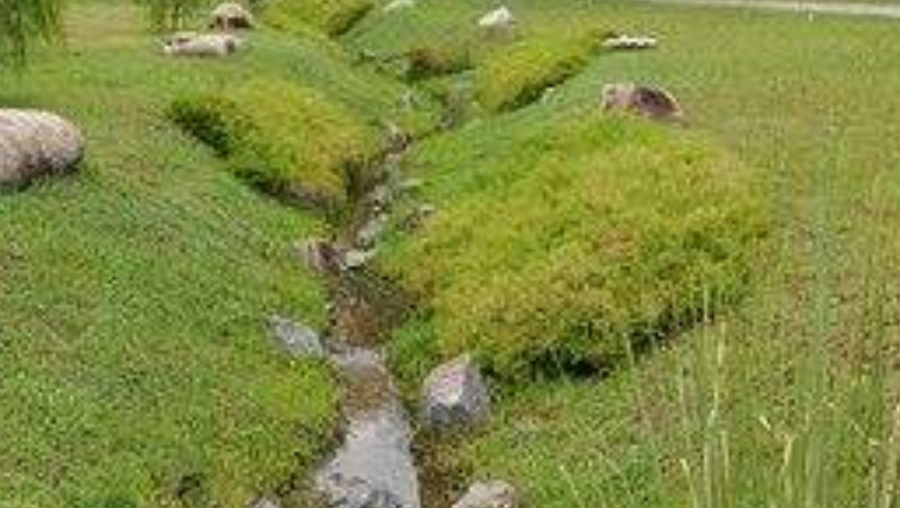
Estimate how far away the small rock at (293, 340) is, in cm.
925.8
